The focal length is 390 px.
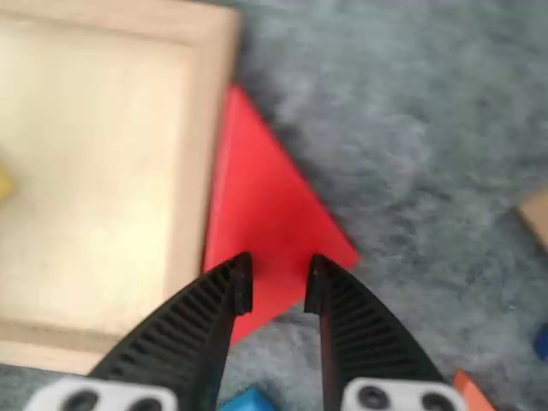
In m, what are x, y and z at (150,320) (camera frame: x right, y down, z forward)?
(-0.031, 0.027, 0.092)

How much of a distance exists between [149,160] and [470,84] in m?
0.097

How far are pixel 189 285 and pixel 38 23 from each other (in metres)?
0.085

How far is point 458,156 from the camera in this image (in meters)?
0.116

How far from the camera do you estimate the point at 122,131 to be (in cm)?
11.7

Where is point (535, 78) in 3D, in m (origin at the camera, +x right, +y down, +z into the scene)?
(0.071, -0.036, 0.109)

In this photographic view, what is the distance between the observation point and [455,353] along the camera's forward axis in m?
0.139

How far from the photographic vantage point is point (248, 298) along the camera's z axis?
11.5cm

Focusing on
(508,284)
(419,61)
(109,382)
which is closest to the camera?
(109,382)

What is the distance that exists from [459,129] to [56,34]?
0.390ft

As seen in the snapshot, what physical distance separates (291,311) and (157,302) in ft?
0.153

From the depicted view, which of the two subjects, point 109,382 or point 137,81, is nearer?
point 109,382

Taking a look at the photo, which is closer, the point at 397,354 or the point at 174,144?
the point at 397,354

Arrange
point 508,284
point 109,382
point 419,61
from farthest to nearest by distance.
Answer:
point 508,284, point 419,61, point 109,382

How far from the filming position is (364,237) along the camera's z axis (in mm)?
125

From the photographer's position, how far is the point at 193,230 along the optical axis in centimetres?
12.5

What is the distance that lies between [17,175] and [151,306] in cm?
6.0

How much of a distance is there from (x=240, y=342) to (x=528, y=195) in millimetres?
107

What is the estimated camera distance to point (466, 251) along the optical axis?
0.413 ft

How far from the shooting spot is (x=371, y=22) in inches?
4.19

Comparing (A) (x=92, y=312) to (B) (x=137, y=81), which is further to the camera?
(A) (x=92, y=312)

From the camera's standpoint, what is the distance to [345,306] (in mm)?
98

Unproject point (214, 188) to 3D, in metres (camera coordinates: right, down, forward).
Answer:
(-0.021, -0.005, 0.120)
